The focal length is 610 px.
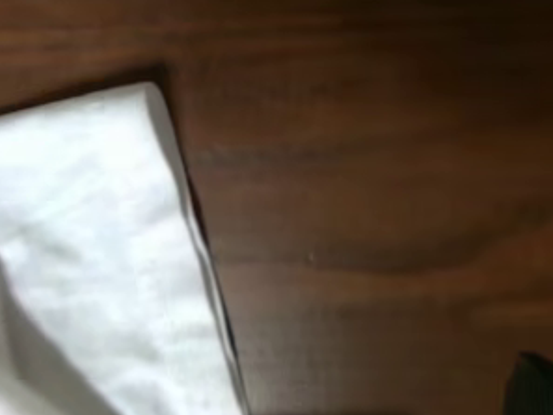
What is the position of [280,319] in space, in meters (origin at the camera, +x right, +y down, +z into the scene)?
(0.001, 0.033, 0.183)

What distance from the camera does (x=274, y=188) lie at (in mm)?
175

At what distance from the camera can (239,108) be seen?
0.171 m

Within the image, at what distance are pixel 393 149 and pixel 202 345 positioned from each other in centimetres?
8.0

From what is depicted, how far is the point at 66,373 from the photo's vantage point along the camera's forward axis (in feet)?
0.596

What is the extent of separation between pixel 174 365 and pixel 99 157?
0.219 feet

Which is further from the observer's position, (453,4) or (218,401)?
(218,401)

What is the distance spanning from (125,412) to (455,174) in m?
0.121

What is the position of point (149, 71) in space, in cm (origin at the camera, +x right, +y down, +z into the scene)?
(-3.6, -3.9, 16.9)

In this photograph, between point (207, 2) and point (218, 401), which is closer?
point (207, 2)

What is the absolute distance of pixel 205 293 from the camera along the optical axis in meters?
0.180

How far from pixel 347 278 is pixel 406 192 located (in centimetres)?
3.0

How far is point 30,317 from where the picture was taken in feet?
0.591

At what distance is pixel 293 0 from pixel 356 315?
0.092 metres

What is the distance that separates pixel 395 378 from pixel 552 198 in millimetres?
68

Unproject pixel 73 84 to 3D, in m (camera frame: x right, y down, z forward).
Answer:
(-0.059, -0.036, 0.170)

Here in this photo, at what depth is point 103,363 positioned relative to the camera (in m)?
0.183

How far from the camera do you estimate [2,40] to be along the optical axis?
16.7 centimetres

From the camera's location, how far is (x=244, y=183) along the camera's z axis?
175 millimetres

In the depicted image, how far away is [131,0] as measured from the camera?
0.543 ft
